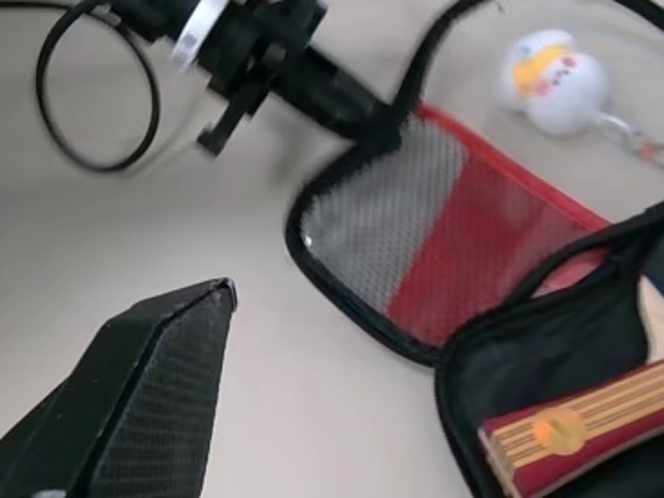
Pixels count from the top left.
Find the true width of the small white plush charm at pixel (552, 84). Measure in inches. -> approximately 1.7in
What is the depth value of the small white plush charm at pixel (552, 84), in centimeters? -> approximately 38.9cm
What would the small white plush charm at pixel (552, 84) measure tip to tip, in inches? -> approximately 2.5in
